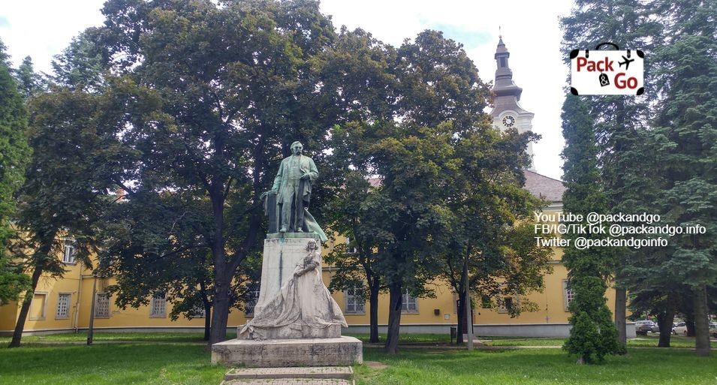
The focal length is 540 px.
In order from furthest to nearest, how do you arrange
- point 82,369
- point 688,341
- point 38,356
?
point 688,341 → point 38,356 → point 82,369

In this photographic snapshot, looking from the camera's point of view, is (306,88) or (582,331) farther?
(306,88)

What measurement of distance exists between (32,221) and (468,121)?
50.5ft

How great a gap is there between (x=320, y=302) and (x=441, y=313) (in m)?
22.9

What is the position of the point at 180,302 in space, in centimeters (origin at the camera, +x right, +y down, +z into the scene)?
(-934, 579, 2819)

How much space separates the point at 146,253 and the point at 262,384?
10874 mm

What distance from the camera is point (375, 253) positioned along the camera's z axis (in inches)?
793

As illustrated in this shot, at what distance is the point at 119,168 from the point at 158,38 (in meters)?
4.66

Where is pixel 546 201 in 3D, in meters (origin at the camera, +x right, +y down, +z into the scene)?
(8.49, 0.41, 24.19)

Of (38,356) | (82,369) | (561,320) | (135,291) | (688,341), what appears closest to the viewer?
(82,369)

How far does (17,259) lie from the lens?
22656 millimetres

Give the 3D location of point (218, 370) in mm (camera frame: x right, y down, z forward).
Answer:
(-2750, 3504, 10578)

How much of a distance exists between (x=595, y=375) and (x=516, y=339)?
16.7m

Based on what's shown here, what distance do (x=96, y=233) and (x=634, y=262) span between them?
17.6 meters

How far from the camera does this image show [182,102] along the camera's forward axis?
1741cm

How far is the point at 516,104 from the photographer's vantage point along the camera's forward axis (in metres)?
54.5

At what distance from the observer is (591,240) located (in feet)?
49.7

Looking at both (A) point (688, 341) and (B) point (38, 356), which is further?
(A) point (688, 341)

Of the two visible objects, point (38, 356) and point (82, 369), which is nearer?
point (82, 369)

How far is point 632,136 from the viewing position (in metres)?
18.0

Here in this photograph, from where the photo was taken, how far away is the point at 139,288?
20.4m

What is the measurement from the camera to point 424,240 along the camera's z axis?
717 inches

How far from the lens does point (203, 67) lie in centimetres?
1878
